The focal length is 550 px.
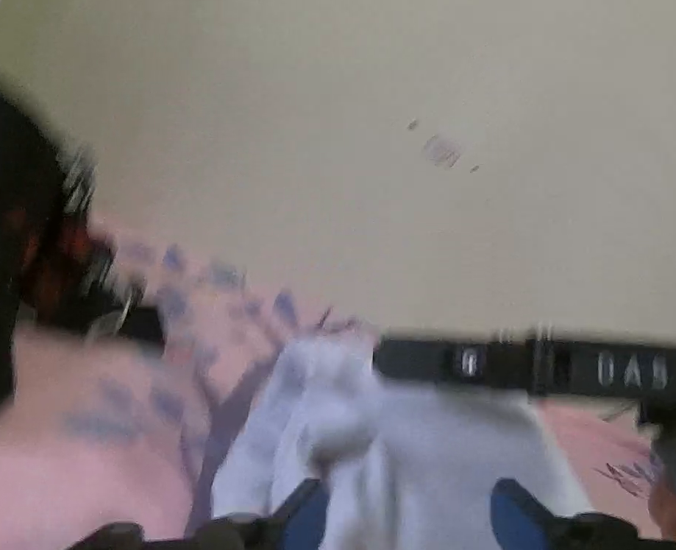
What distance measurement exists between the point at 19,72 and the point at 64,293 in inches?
13.23

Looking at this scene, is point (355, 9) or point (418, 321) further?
point (418, 321)

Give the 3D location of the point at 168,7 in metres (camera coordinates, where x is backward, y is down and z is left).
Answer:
(-0.486, -0.270, 0.174)

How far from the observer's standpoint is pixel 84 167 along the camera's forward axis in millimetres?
370

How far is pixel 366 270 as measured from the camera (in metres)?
0.57

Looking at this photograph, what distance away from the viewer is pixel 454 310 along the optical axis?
0.59 metres

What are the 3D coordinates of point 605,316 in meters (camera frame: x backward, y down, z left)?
(-0.597, 0.043, -0.316)

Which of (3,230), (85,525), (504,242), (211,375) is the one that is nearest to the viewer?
(85,525)

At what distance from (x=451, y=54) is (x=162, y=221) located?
33.4 cm

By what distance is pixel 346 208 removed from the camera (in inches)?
21.87

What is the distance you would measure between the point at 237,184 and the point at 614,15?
1.444 ft

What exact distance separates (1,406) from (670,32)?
693 mm

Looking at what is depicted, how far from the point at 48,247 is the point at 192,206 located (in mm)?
233

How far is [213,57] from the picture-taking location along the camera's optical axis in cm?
50.5

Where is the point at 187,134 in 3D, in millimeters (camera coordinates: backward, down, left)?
(-525, -143, 151)

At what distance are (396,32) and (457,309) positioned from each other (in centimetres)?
30.2

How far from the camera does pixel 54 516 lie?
0.19 meters

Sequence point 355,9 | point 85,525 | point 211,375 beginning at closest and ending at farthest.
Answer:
point 85,525, point 211,375, point 355,9

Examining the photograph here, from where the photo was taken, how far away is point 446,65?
0.52m

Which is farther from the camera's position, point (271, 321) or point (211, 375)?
point (271, 321)

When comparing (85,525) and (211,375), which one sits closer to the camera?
(85,525)

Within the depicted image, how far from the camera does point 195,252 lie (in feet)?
1.84

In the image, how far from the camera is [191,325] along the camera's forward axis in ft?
1.39
